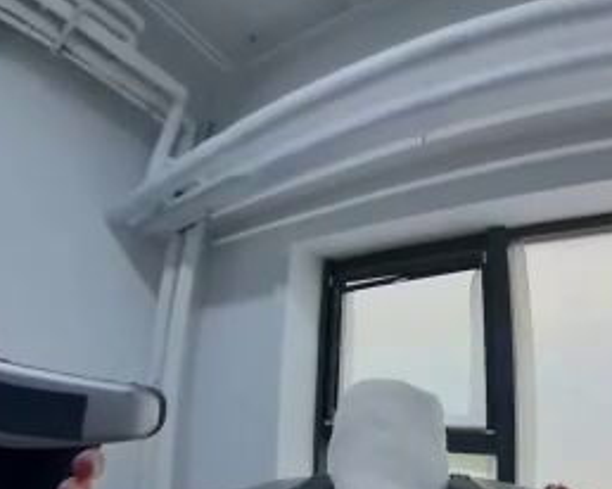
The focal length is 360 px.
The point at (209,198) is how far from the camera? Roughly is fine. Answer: about 184 cm
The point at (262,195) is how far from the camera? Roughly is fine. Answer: about 190 cm
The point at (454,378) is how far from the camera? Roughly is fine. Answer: about 136 cm
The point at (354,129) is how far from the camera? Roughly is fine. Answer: about 129 cm
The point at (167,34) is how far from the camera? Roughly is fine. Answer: about 236 cm
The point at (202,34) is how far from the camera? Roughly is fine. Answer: about 242 cm
